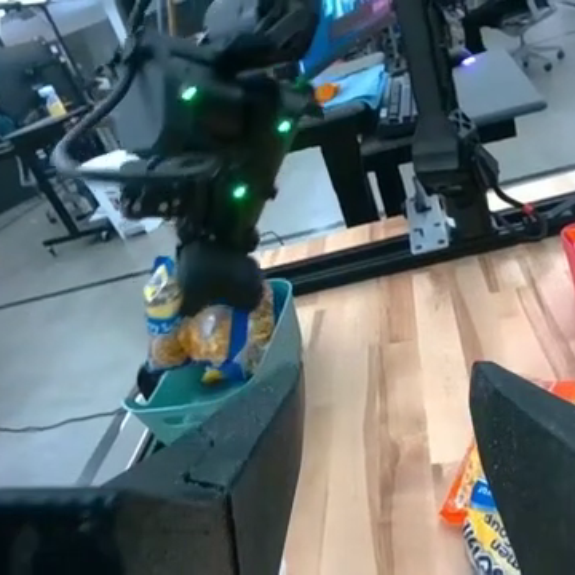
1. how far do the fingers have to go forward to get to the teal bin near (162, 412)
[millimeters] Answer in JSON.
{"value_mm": 307}
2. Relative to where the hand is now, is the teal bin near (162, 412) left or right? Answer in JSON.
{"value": "left"}
